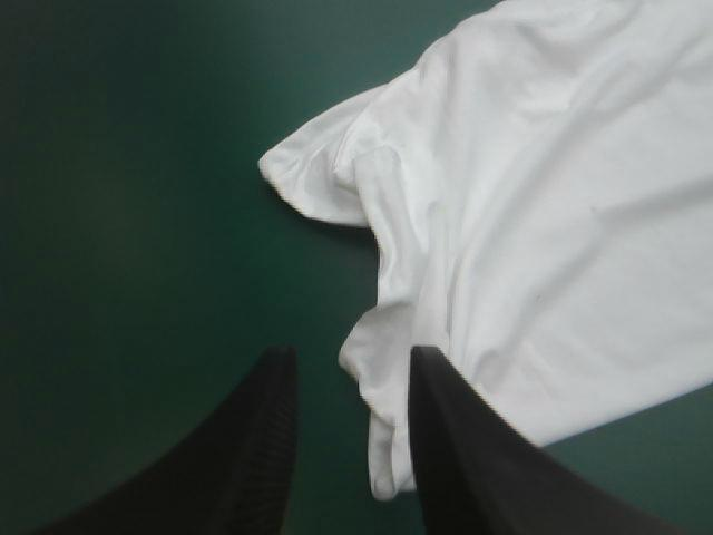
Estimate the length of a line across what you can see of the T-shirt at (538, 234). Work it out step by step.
Physical span ≈ 31.6 cm
Endpoints: (464, 22), (604, 423)
Apparent span = √((604 - 464)² + (423 - 22)²) = 425 px
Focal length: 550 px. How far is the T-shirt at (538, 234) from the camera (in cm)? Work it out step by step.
Depth = focal length · physical span / apparent span = 550 · 31.6 / 425 = 40.9 cm
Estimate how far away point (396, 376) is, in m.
0.37
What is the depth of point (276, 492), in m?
0.10
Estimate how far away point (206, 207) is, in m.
0.43
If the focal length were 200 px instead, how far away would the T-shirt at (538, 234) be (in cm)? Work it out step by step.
Depth = focal length · physical span / apparent span = 200 · 31.6 / 425 = 14.9 cm
